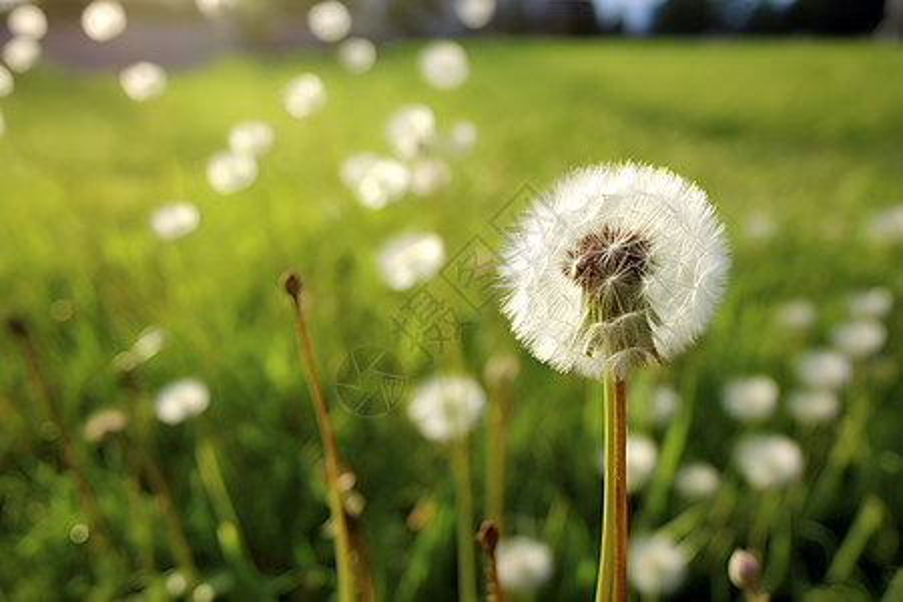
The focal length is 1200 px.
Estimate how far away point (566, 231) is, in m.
0.411
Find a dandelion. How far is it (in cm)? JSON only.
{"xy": [410, 259], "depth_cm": 67.1}
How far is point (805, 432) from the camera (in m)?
0.766
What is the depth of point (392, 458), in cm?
74.8
